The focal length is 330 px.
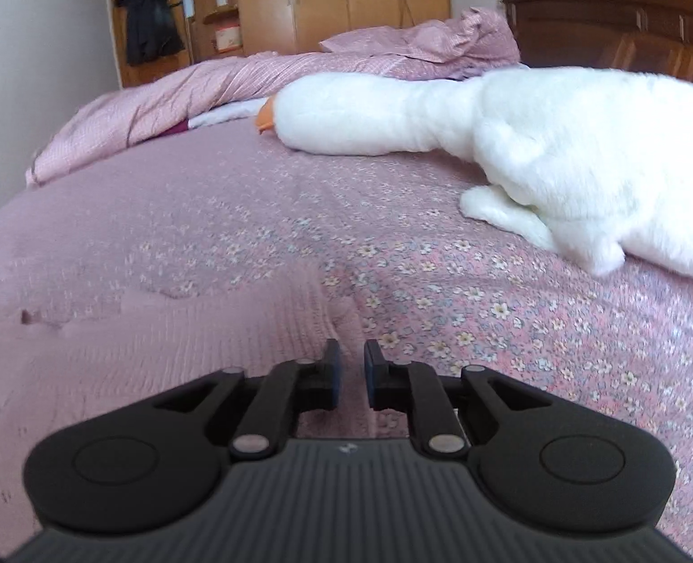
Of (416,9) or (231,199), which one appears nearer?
(231,199)

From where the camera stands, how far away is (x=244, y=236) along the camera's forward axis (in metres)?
0.29

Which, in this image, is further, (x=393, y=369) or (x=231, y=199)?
(x=231, y=199)

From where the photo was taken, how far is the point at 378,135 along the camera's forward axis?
389 millimetres

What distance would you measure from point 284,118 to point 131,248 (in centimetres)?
28.3

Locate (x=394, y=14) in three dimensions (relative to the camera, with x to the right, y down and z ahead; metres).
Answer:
(0.382, -2.155, 2.049)

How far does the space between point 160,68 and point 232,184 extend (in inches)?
132.37

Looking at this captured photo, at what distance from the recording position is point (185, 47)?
2.35 metres

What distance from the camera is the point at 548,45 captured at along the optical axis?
1.00 metres

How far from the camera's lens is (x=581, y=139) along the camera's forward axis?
19.8 cm

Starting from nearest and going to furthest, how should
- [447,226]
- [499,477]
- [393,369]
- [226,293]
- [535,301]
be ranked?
[499,477], [393,369], [535,301], [226,293], [447,226]

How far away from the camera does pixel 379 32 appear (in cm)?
104.8

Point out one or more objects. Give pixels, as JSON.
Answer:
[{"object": "headboard", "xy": [615, 25]}]

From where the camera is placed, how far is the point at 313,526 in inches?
1.58

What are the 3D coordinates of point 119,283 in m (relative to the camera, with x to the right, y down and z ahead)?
(-0.208, 0.004, 0.256)

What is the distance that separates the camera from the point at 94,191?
1.666 ft

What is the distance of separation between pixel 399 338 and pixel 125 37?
13.322 feet

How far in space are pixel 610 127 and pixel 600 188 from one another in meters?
0.06
